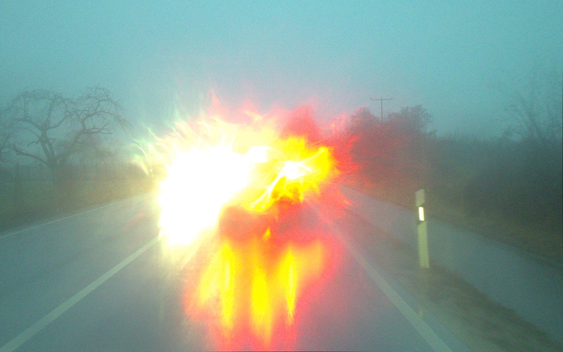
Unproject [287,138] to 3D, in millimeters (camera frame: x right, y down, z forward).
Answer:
(158, -693, 20364)

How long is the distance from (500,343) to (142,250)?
8005 mm

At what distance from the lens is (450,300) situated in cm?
1115

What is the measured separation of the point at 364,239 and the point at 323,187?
202 cm

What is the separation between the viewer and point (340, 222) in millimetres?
22669

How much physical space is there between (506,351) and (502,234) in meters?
14.6

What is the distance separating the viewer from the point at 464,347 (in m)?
8.34

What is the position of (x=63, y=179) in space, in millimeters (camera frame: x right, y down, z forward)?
(-9956, 296, 46189)

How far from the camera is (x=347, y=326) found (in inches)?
351

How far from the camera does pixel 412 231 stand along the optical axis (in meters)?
13.9

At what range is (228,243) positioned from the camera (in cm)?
2026

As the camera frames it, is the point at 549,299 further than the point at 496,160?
No

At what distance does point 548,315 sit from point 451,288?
197cm

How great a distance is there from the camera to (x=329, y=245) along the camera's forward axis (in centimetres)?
2033

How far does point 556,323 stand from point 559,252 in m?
7.93

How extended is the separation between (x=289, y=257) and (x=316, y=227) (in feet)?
2.66

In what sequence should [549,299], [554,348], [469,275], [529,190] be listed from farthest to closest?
[529,190] → [469,275] → [549,299] → [554,348]

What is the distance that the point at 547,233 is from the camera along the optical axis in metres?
20.5

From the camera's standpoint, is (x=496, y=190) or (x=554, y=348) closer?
(x=554, y=348)

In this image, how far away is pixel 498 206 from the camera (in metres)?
26.0

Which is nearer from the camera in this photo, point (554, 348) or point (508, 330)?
point (554, 348)

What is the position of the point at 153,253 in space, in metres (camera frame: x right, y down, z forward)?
(-2.04, 1.30, 16.19)

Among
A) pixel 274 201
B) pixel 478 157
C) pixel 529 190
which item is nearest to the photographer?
pixel 274 201
